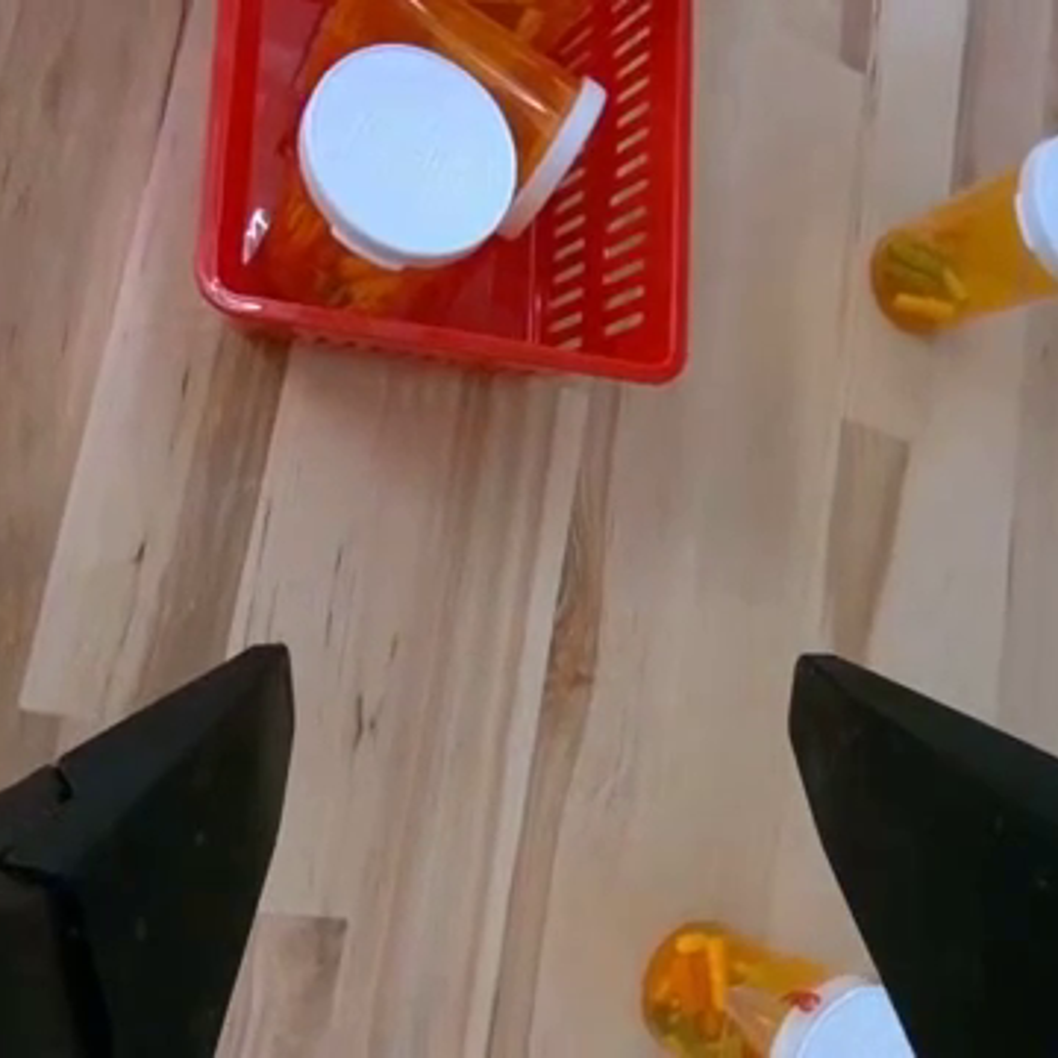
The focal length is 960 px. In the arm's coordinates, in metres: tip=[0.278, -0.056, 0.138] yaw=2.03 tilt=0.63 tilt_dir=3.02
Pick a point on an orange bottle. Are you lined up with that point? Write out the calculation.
Orange bottle: pixel (553, 101)
Going straight down, the gripper lands at: (301, 702)
Error right in the image ~ 0.047 m
Error up in the image ~ 0.145 m
Image right, in the arm's axes = (cos(yaw), sin(yaw)) = (cos(2.03), sin(2.03)) = (-0.443, 0.896)
Image up, in the arm's axes = (-sin(yaw), cos(yaw)) = (-0.896, -0.443)
Move = error right * image right + error up * image up = 0.047 * (-0.443, 0.896) + 0.145 * (-0.896, -0.443) = (-0.151, -0.022) m
Goal = tip + move = (0.278, -0.056) + (-0.151, -0.022) = (0.127, -0.078) m
Length of the move = sqrt((-0.151)**2 + (-0.022)**2) = 0.153 m
Lined up (within 0.02 m)? 0.153 >= 0.02, so no
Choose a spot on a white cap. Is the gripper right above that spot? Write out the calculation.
White cap: pixel (409, 145)
Going straight down, the gripper lands at: (301, 702)
Error right in the image ~ 0.004 m
Error up in the image ~ 0.112 m
Image right, in the arm's axes = (cos(yaw), sin(yaw)) = (cos(2.03), sin(2.03)) = (-0.443, 0.896)
Image up, in the arm's axes = (-sin(yaw), cos(yaw)) = (-0.896, -0.443)
Move = error right * image right + error up * image up = 0.004 * (-0.443, 0.896) + 0.112 * (-0.896, -0.443) = (-0.102, -0.046) m
Goal = tip + move = (0.278, -0.056) + (-0.102, -0.046) = (0.176, -0.102) m
Length of the move = sqrt((-0.102)**2 + (-0.046)**2) = 0.112 m
Lined up (within 0.02 m)? 0.112 >= 0.02, so no
